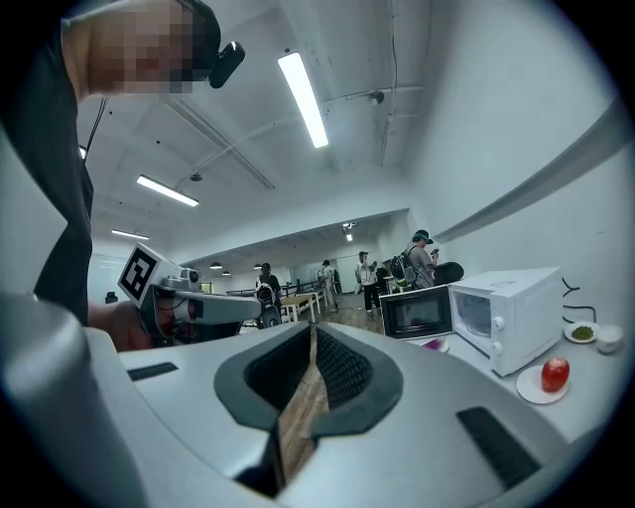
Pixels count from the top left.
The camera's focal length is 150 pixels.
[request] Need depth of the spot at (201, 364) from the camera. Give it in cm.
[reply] About 3.7 cm.
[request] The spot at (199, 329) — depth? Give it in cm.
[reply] About 15.2 cm.
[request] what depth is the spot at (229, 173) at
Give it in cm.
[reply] About 267.8 cm.
